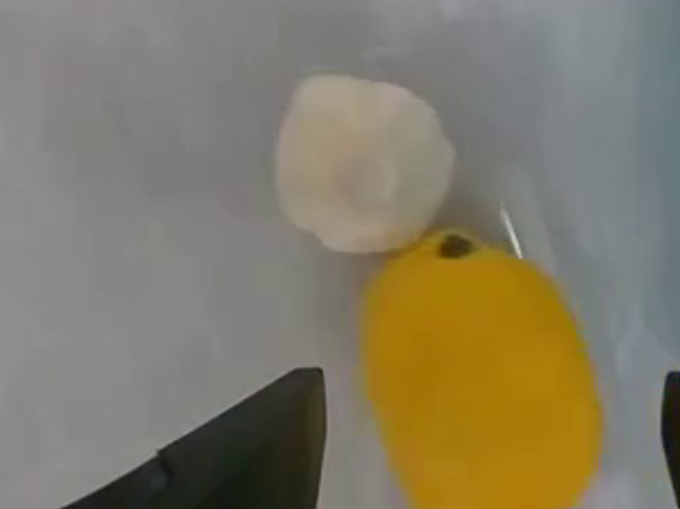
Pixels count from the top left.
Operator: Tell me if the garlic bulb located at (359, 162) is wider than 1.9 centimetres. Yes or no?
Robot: yes
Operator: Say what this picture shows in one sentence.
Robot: A rounded yellow fruit-like object and a smaller pale, lumpy object that looks like a garlic bulb sit on a greyish surface, with dark gripper fingers at the edges.
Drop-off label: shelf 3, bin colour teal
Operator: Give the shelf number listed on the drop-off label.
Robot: The drop-off label lists shelf 3.
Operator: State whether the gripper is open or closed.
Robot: Open
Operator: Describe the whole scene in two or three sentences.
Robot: A blurry close-up looks down on a pale grey surface holding a smooth yellow fruit-like item with a dark spot at one end and a lumpy cream-white item next to it. Dark gripper fingers come in at the lower left and right edge. The right side of the background has a bluish tint.
